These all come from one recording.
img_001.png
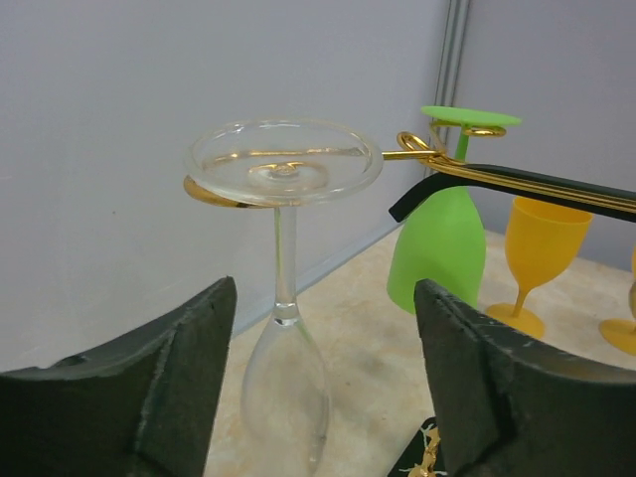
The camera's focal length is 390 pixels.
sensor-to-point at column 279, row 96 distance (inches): 18.1
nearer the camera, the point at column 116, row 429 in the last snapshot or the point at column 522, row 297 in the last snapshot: point at column 116, row 429 in the last snapshot
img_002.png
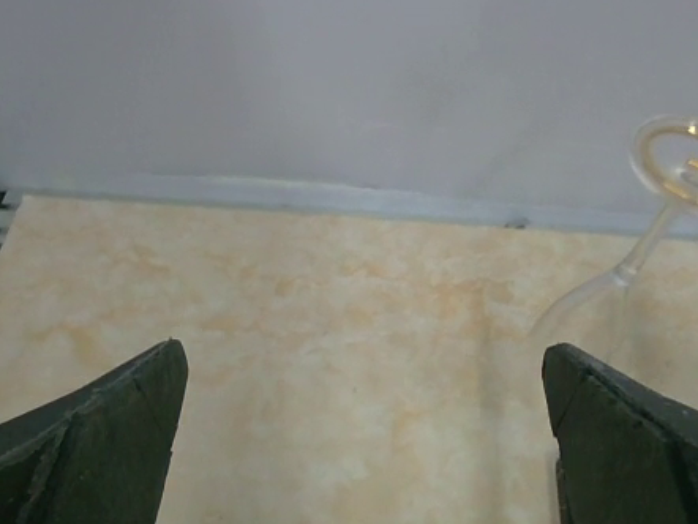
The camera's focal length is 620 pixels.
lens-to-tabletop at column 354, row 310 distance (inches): 22.0
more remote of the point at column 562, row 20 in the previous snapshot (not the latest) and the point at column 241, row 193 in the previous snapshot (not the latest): point at column 562, row 20 in the previous snapshot (not the latest)
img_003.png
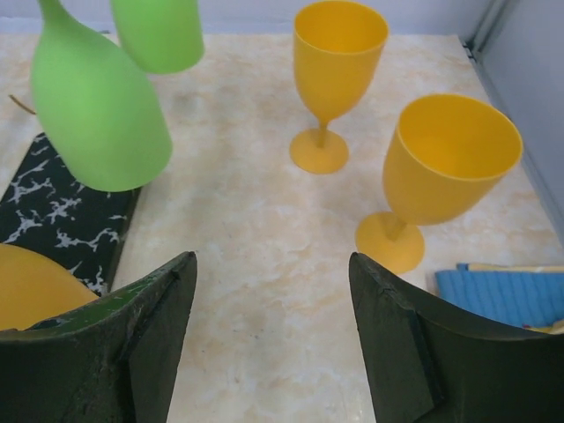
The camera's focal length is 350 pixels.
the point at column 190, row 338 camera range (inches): 12.6
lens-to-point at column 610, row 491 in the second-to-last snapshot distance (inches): 4.2
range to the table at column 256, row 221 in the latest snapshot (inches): 15.2
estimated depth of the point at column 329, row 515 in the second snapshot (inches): 17.8
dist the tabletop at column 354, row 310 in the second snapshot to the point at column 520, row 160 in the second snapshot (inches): 8.8
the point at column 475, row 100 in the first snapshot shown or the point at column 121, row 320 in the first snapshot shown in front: point at column 121, row 320 in the first snapshot shown
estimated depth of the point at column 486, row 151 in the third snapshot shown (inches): 10.3
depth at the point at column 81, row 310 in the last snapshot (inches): 3.4
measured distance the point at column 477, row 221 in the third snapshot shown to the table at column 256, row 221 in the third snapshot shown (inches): 9.9
